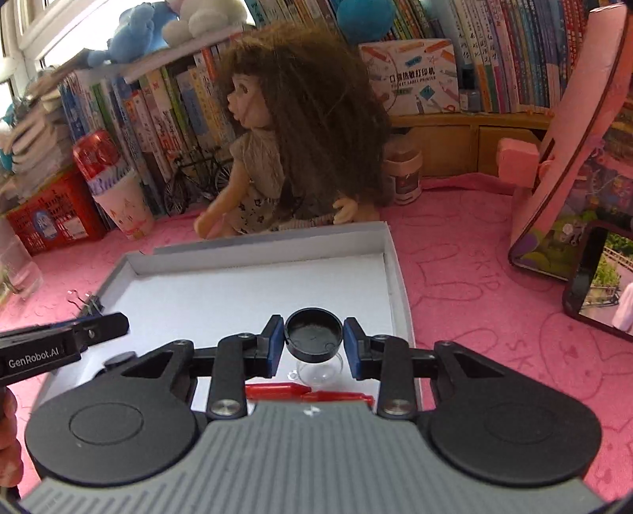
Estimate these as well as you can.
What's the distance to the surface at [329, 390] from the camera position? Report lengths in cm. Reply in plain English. Seen from the camera, the surface at [329, 390] lies at a depth of 17.6 cm.
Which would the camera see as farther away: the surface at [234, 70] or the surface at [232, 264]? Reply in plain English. Depth comparison of the surface at [234, 70] and the surface at [232, 264]: the farther is the surface at [232, 264].
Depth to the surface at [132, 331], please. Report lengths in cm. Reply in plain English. The distance from the camera to the surface at [132, 331] is 24.6 cm.
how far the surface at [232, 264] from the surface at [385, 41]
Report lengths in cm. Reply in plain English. From the surface at [232, 264] to the surface at [385, 41] it is 31.1 cm.
